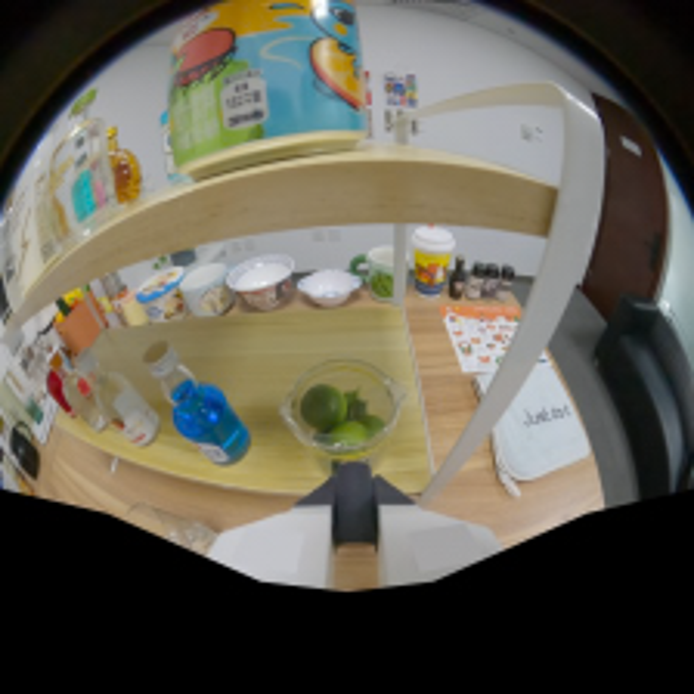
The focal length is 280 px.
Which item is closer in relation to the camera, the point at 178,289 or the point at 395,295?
the point at 395,295

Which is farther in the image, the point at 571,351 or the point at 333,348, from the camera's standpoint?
the point at 571,351

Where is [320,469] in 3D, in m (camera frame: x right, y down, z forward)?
(-0.017, 0.078, 0.162)

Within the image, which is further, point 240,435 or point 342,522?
point 240,435

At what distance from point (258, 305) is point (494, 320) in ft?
1.610

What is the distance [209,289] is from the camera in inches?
19.85

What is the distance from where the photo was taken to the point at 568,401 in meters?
0.332

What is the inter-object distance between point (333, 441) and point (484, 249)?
2.206 metres

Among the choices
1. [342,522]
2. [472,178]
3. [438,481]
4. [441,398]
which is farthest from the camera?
[441,398]

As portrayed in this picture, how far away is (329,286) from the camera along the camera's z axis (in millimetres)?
585

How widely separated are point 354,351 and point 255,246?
6.402ft

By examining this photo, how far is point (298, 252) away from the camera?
1.935m

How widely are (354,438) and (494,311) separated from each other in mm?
524

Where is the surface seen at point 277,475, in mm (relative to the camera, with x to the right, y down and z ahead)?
(-47, 85, 164)

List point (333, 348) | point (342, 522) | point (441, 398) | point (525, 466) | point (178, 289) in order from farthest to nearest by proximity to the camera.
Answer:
1. point (178, 289)
2. point (441, 398)
3. point (525, 466)
4. point (333, 348)
5. point (342, 522)

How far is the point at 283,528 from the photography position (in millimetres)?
73

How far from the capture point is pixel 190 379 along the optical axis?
0.133 m

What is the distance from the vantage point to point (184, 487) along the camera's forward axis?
294 millimetres

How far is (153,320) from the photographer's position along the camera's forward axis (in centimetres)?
54.0

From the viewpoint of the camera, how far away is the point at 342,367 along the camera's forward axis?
15.1 cm

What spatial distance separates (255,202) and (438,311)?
0.543 m

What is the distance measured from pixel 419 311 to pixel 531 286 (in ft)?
6.943

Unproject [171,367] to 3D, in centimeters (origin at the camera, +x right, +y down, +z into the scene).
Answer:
(-8.8, 0.9, 11.5)
